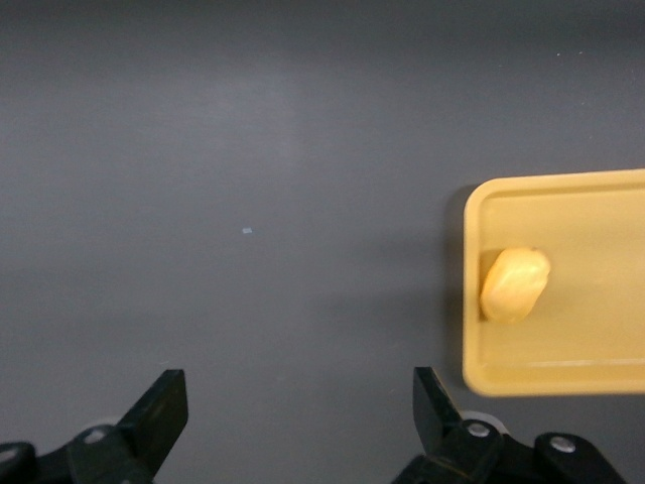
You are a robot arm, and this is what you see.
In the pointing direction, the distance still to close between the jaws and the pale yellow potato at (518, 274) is 26 cm.
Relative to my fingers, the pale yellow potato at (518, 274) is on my right.
